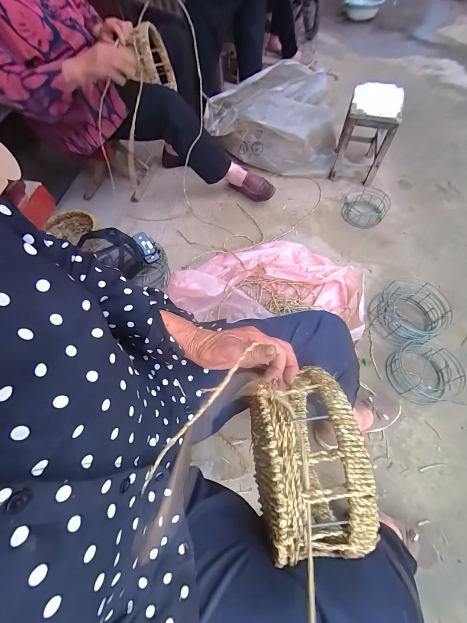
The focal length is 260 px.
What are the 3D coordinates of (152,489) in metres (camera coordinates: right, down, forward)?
(-0.087, 0.192, 0.276)

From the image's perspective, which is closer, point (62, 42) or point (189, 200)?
point (62, 42)

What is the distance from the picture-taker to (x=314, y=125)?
48.18 inches

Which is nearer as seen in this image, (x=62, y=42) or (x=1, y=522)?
(x=1, y=522)

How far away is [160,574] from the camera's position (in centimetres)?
27.8

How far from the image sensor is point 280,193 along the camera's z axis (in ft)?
4.109

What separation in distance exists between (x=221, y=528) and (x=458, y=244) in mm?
1336

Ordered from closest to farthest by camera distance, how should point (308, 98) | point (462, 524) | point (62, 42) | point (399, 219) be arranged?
1. point (462, 524)
2. point (62, 42)
3. point (399, 219)
4. point (308, 98)

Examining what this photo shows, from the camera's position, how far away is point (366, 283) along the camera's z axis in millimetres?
957

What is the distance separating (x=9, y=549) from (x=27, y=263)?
6.47 inches

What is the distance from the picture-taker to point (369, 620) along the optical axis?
232 millimetres

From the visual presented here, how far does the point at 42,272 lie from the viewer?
0.606 ft

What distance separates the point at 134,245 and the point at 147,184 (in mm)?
620

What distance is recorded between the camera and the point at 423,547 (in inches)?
23.46

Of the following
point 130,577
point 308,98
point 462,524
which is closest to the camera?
point 130,577

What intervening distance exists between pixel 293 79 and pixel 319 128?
0.880 feet

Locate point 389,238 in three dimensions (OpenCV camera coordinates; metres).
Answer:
(0.655, -0.308, 1.077)

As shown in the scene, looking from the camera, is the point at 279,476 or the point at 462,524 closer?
the point at 279,476

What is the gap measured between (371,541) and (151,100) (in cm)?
123.8

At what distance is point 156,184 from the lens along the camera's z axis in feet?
4.200

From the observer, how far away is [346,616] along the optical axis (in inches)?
9.19

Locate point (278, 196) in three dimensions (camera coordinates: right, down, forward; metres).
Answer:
(0.221, -0.561, 1.253)

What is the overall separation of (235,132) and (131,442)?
138.4 cm
